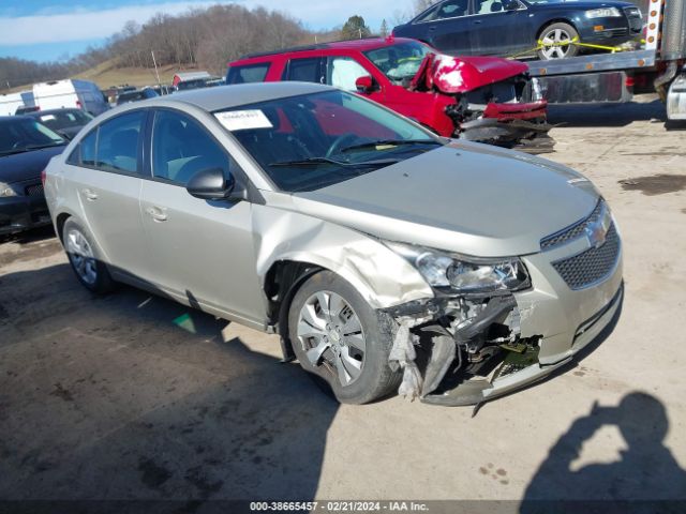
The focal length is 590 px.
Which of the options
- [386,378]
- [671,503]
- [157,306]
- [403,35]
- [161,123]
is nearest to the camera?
[671,503]

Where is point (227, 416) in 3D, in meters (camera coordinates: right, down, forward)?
(-0.65, 0.90, 3.32)

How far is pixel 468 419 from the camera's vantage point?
120 inches

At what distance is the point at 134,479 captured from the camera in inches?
114

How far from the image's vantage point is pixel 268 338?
4160 mm

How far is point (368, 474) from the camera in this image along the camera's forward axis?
108 inches

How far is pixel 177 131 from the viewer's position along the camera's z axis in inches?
159

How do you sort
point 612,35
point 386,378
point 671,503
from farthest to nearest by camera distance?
point 612,35
point 386,378
point 671,503

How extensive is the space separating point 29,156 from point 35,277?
8.55 feet

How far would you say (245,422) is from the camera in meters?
3.24

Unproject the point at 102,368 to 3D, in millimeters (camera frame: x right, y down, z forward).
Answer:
(-1654, 770, 4047)

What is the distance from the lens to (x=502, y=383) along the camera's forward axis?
9.27 ft

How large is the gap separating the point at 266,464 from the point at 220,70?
6581 centimetres

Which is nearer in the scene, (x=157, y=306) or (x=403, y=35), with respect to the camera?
(x=157, y=306)

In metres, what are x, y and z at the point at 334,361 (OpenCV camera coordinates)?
(-0.04, 0.57, 3.21)

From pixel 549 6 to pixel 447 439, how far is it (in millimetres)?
9670

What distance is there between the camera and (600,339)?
357 cm

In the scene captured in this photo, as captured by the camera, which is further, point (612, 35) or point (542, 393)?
point (612, 35)

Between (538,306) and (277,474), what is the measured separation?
57.8 inches

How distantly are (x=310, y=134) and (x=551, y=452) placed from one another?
2.40 m

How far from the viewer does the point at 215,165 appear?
145 inches

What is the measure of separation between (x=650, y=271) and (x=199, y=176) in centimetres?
335

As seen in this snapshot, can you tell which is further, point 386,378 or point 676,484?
point 386,378
